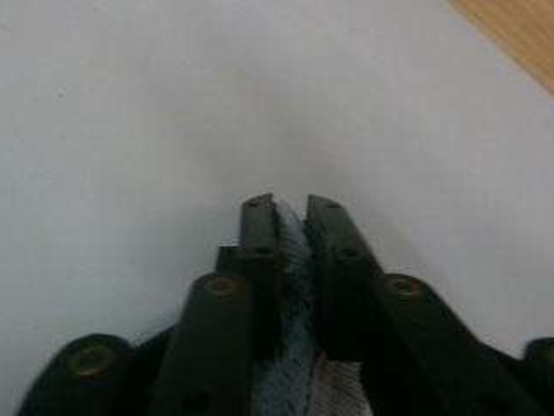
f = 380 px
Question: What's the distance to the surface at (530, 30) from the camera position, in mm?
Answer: Depth: 197 mm.

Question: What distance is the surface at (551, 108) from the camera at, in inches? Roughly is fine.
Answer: Roughly 6 in.

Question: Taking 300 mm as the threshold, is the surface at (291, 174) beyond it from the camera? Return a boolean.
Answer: False

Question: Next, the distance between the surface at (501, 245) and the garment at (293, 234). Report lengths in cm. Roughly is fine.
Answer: The distance is about 8 cm.

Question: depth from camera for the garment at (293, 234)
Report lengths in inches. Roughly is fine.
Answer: Depth: 4 in.

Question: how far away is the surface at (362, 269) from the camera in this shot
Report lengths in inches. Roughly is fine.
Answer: Roughly 3 in from the viewpoint.

